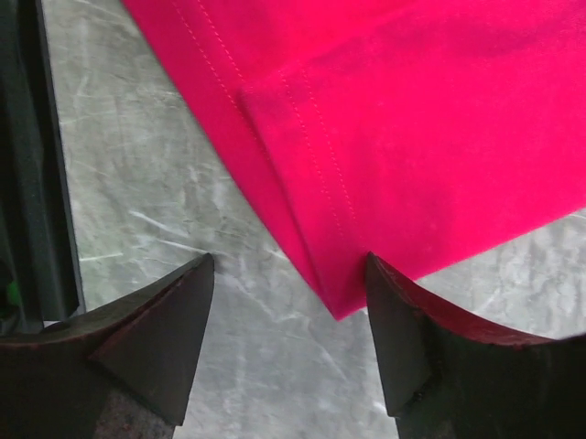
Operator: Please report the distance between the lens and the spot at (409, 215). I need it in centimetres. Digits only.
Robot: 14.6
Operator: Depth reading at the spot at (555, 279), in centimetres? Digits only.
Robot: 16.0
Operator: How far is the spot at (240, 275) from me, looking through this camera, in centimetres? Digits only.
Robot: 15.5
